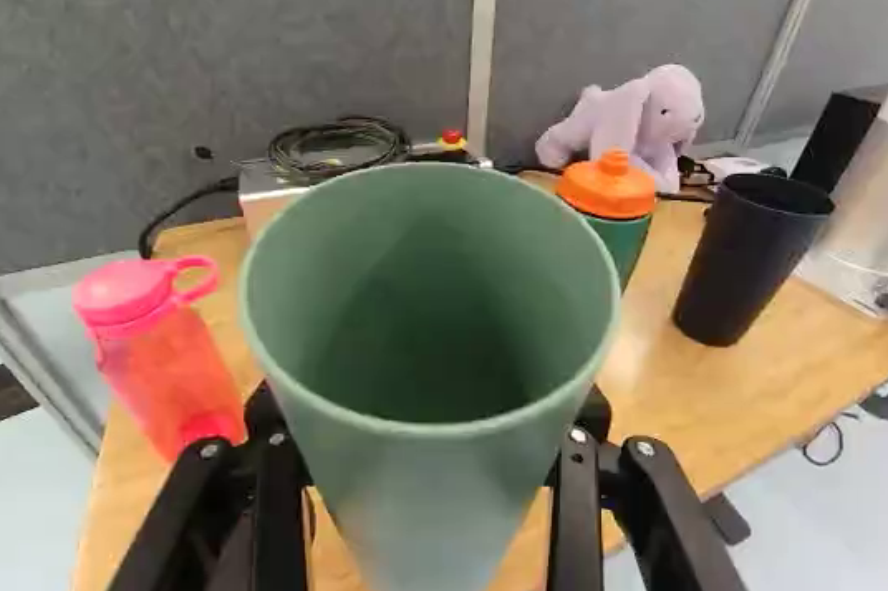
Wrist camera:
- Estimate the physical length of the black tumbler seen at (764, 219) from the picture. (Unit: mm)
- approx. 187 millimeters
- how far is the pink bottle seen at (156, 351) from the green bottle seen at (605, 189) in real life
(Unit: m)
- approx. 0.324 meters
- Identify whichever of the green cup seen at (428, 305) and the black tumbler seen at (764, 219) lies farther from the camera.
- the black tumbler
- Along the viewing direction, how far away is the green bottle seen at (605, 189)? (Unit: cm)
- approx. 28.3 centimeters
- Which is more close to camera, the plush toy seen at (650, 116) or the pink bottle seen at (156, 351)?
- the pink bottle
